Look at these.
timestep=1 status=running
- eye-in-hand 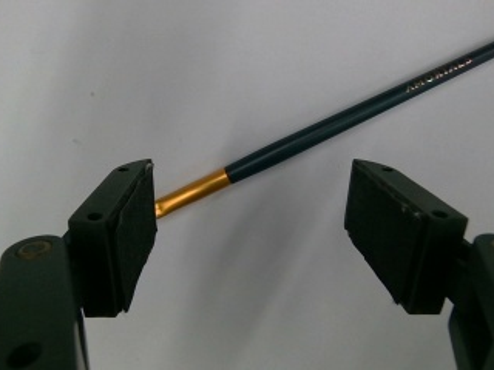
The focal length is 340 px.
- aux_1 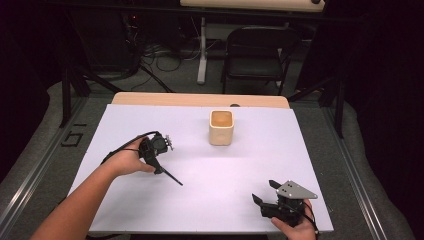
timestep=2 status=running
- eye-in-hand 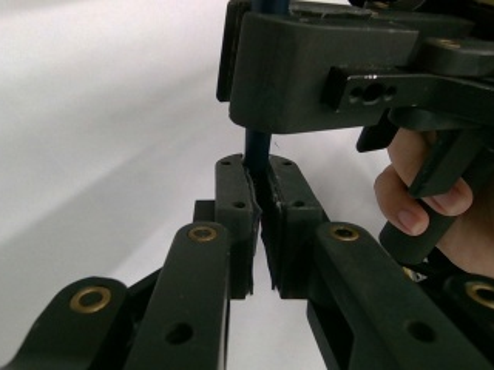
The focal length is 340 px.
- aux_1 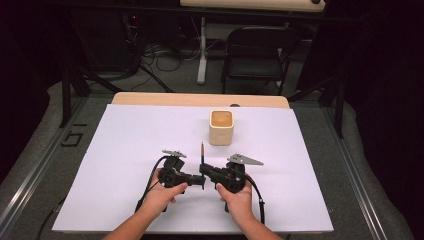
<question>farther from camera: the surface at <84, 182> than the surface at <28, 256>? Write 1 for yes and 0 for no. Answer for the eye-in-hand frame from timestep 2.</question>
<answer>1</answer>
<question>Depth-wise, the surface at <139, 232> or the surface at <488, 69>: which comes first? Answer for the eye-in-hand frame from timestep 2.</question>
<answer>The surface at <488, 69>.</answer>
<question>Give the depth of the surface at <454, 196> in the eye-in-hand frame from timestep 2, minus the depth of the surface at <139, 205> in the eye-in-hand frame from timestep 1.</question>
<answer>0.051 m.</answer>
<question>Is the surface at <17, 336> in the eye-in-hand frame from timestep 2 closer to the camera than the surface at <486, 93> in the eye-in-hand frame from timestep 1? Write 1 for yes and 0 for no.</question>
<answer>1</answer>
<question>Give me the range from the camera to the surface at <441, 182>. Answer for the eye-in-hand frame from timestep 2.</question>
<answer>Approximately 0.125 m.</answer>
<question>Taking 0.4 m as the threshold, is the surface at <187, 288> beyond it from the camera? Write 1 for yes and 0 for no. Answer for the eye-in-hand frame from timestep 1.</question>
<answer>0</answer>
